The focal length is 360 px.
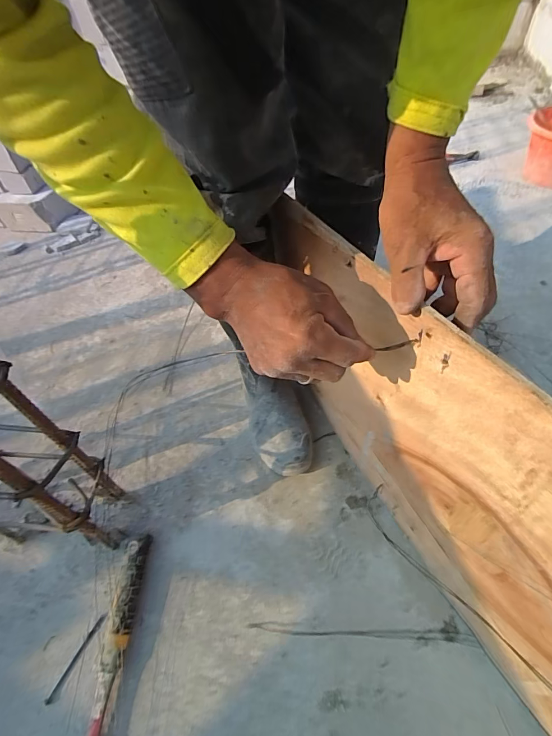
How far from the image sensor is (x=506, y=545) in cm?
30.6

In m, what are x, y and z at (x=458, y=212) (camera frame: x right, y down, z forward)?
(0.125, -0.106, 0.250)

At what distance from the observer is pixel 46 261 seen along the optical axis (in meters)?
1.071

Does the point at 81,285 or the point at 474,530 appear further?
the point at 81,285

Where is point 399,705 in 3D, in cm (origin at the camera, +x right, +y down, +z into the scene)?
(14.1, 38.5, 41.6)

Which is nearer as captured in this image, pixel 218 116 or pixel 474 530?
pixel 218 116

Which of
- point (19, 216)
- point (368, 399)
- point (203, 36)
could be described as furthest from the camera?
point (19, 216)

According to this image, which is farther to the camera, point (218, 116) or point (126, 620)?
point (126, 620)

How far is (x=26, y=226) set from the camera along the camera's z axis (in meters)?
1.168

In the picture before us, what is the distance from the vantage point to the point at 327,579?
505mm

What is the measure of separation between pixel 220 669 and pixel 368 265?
51.1 centimetres

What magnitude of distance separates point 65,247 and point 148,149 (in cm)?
103.1

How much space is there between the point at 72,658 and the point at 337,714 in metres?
0.342

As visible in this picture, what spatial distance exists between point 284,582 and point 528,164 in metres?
1.296

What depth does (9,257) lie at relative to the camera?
1112 millimetres

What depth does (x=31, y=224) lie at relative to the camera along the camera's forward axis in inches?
45.39

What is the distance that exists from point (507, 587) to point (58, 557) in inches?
23.50

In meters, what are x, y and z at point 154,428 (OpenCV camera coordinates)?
(-0.227, 0.113, 0.680)

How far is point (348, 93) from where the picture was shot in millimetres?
384

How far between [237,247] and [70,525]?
405 millimetres

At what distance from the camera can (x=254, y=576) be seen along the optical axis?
51.7 centimetres

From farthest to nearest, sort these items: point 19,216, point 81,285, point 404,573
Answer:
point 19,216
point 81,285
point 404,573

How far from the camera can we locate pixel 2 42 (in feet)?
0.635
